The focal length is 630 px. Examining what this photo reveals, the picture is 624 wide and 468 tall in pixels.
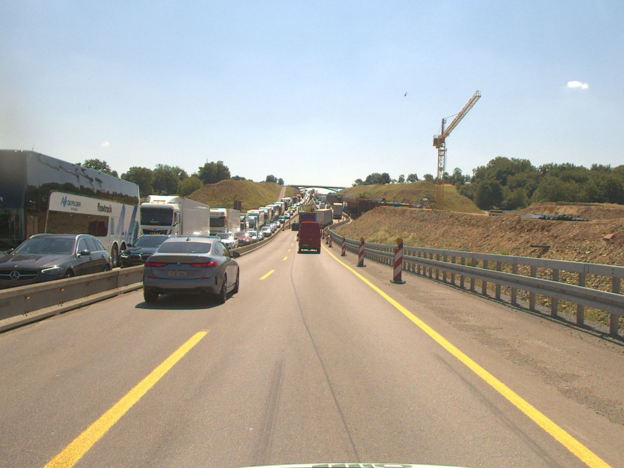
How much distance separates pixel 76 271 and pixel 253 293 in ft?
14.7

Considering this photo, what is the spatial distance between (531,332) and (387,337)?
2.77m

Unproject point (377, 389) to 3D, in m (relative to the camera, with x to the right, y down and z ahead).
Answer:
(0.66, 1.50, 6.33)

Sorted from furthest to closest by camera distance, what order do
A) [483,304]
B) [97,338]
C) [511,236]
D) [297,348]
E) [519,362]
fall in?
[511,236] > [483,304] > [97,338] > [297,348] > [519,362]

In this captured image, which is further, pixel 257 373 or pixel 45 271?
pixel 45 271

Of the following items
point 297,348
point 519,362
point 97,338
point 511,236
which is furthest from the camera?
point 511,236

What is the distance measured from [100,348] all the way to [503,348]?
5.62 meters

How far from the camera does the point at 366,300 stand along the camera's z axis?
1577cm

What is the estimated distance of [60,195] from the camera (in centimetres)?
2185

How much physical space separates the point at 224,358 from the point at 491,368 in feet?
10.8

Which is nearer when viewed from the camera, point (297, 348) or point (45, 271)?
point (297, 348)

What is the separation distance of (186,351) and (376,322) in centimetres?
421

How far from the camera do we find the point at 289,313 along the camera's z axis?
41.6 ft

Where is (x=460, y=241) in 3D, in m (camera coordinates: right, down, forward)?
(11.60, 0.53, 48.98)

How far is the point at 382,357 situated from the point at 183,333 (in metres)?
3.52

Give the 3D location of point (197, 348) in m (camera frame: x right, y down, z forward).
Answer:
(-1.56, 1.49, 8.65)

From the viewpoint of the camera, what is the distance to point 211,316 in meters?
12.0

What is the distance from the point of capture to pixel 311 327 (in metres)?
10.7

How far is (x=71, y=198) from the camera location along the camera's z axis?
2289 cm

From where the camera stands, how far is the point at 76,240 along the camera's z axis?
54.0 feet

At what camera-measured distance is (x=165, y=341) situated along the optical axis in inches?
360

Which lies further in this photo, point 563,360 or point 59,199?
point 59,199

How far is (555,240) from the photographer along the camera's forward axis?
106ft
